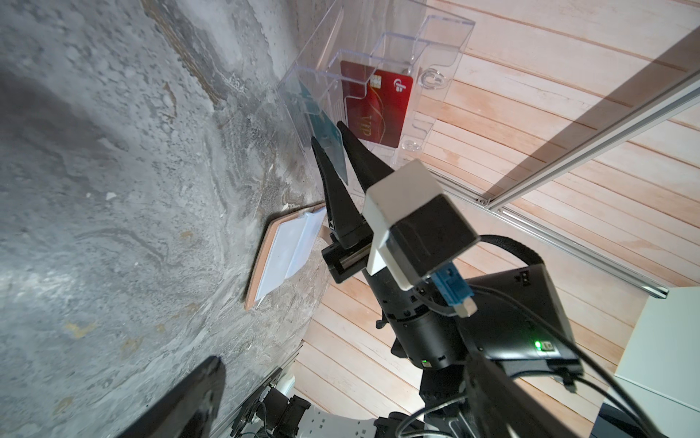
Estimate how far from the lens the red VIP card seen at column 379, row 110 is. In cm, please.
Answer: 20.5 centimetres
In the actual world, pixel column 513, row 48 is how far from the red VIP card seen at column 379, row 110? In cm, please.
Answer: 38.3 centimetres
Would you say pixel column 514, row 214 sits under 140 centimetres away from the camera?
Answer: yep
